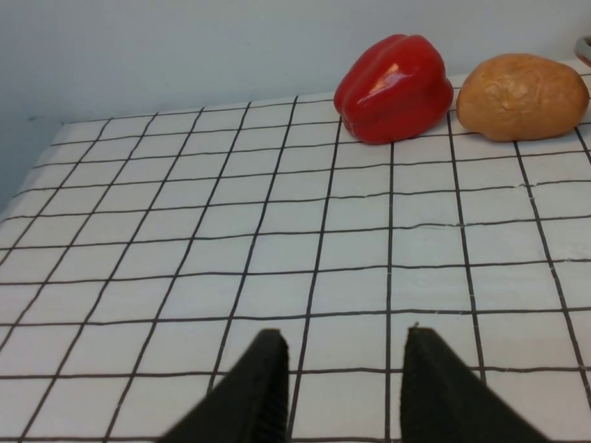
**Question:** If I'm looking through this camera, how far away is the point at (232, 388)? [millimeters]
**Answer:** 91

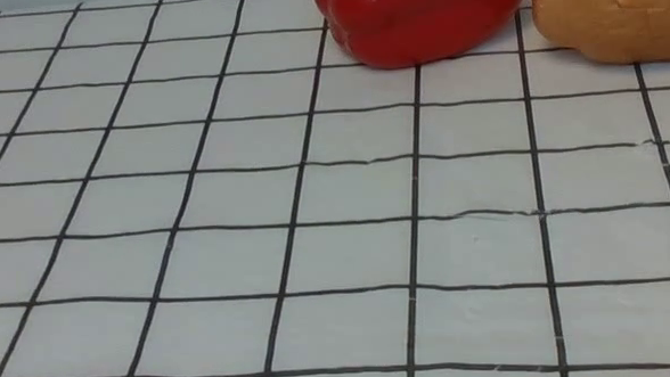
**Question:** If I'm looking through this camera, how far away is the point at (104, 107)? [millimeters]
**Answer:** 470

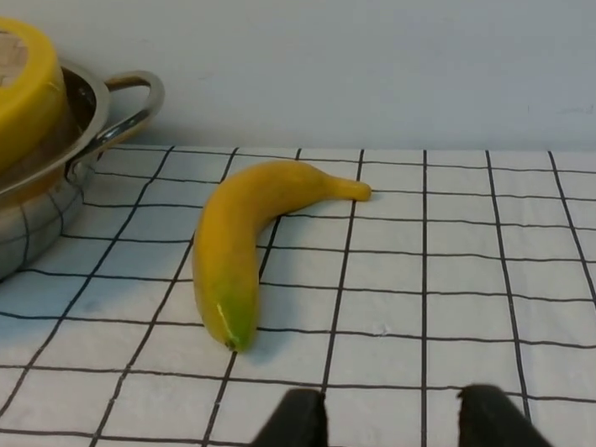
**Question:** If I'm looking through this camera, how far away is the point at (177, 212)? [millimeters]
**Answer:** 519

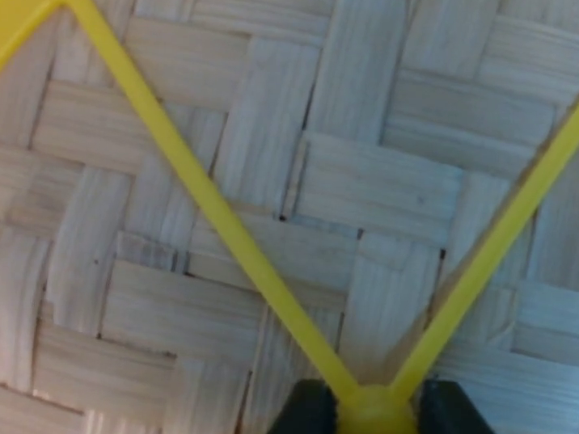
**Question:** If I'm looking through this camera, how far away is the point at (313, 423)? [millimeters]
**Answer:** 98

